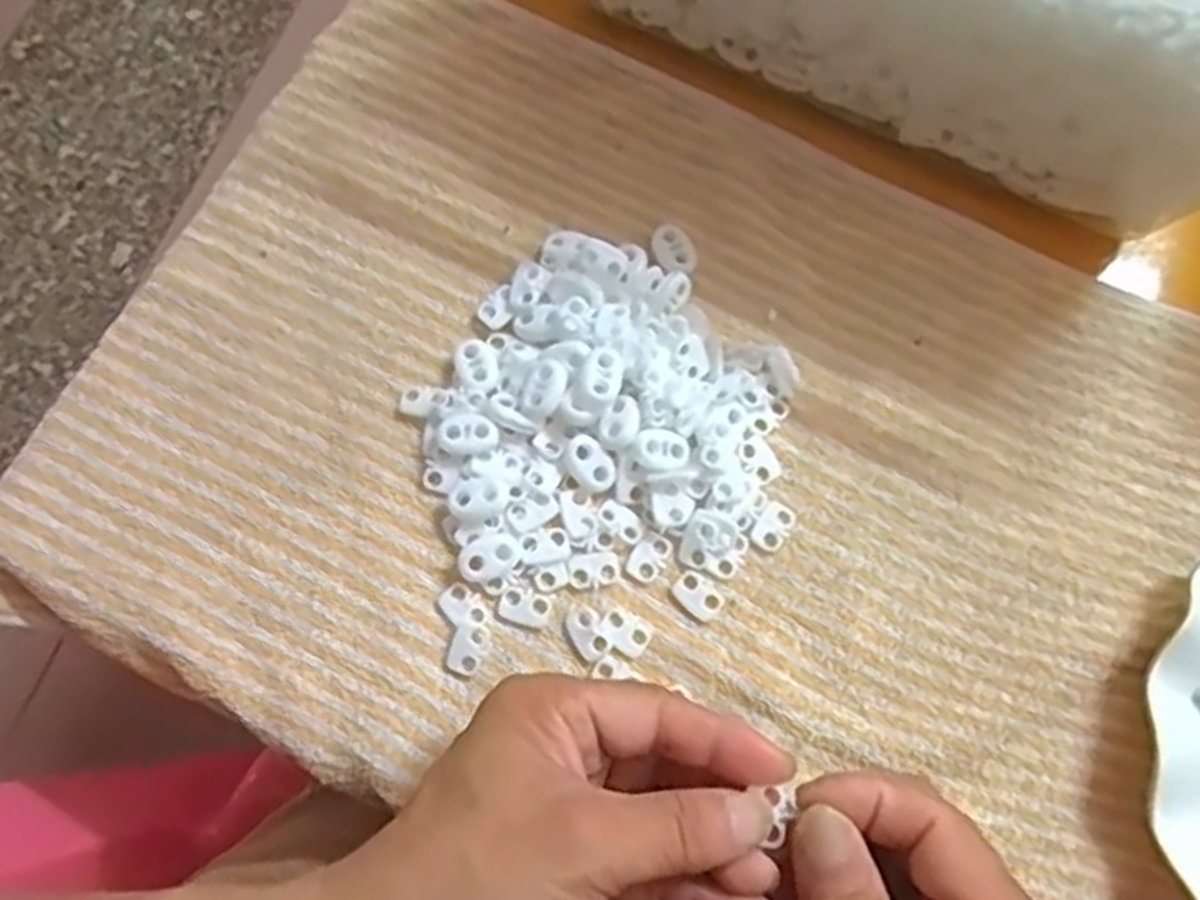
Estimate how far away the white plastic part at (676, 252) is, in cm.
38.3
